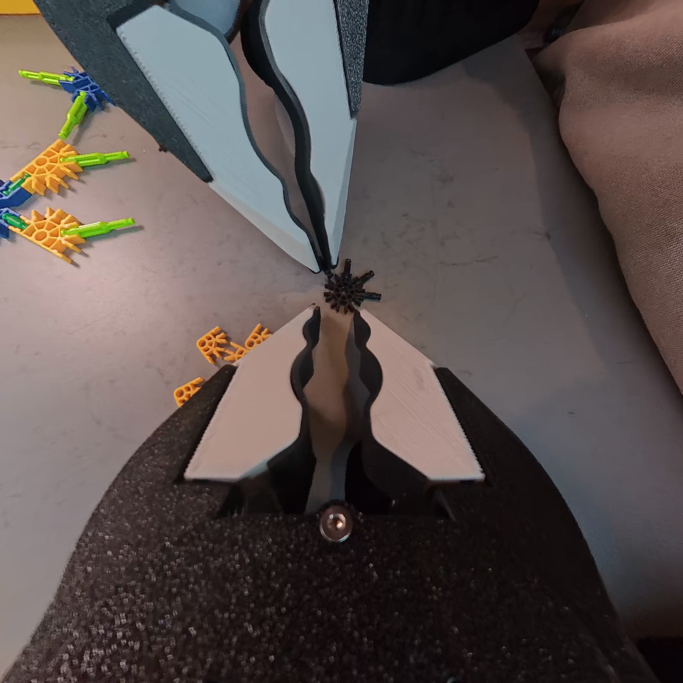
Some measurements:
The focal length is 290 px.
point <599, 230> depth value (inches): 7.1
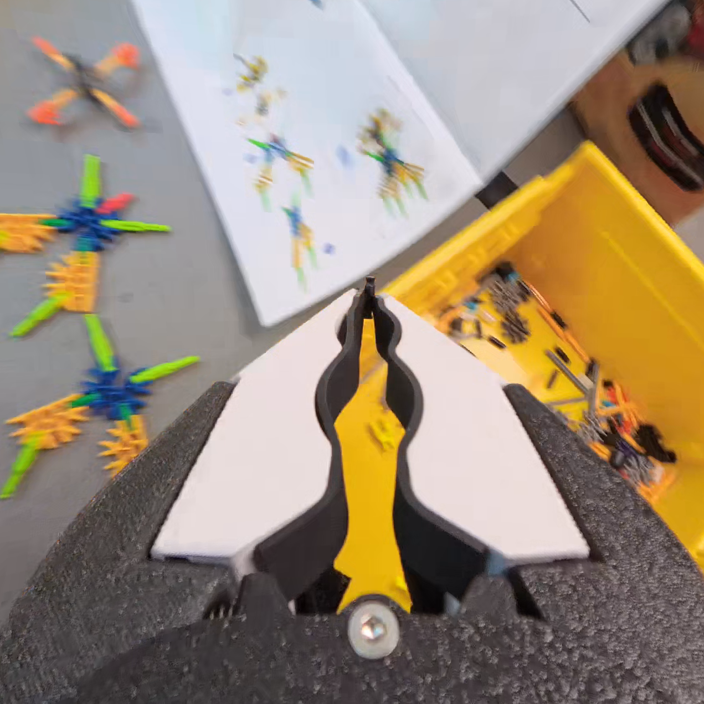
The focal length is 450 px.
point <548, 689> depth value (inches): 1.8
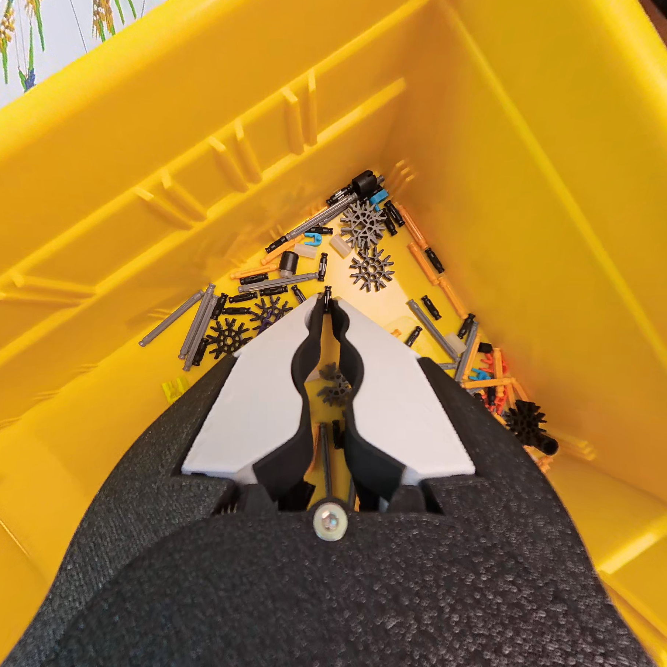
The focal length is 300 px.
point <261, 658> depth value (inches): 1.5
